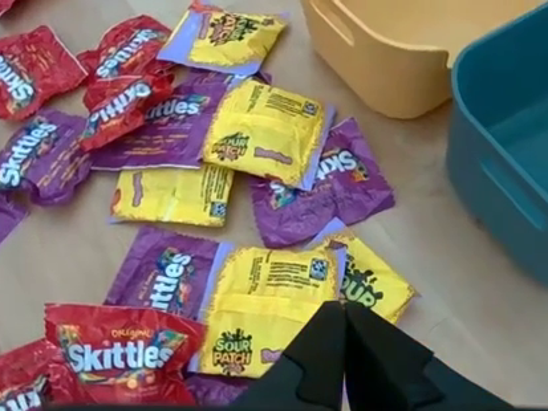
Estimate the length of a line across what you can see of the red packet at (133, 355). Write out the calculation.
True size ≈ 6.4 cm
Edges: (62, 353), (191, 357)
Apparent size = √((191 − 62)² + (357 − 353)²) = 129 px
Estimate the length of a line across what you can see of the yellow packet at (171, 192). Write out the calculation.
True size ≈ 3.5 cm
Edges: (170, 222), (173, 169)
Apparent size = √((173 − 170)² + (222 − 169)²) = 53 px
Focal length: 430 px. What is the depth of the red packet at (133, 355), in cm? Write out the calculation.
Depth = focal length × true size ÷ apparent size = 430 × 6.4 ÷ 129 = 21.3 cm
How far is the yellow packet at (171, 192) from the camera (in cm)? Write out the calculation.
Depth = focal length × true size ÷ apparent size = 430 × 3.5 ÷ 53 = 28.4 cm
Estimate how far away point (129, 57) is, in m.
0.327
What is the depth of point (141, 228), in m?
0.279
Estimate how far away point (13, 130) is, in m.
0.321
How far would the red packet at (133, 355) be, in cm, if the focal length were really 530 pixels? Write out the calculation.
Depth = focal length × true size ÷ apparent size = 530 × 6.4 ÷ 129 = 26.3 cm
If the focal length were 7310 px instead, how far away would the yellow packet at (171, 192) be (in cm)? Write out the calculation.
Depth = focal length × true size ÷ apparent size = 7310 × 3.5 ÷ 53 = 482.7 cm
